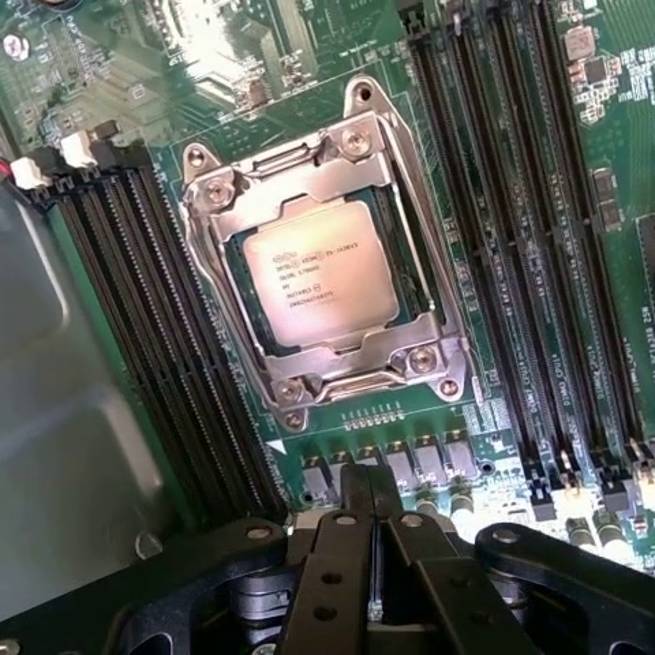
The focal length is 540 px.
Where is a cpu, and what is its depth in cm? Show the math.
Position in the image: (317, 273)
Edge pixels: (258, 298), (383, 251)
Apparent size = √((383 - 258)² + (298 - 251)²) = 134 px
True size ≈ 4.3 cm
Depth = focal length × true size / apparent size = 540 × 4.3 / 134 = 17.3 cm
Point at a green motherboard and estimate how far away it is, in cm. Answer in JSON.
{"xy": [654, 152], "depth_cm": 14.5}
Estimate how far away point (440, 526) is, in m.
0.111
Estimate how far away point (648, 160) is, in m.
0.146
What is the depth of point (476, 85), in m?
0.146
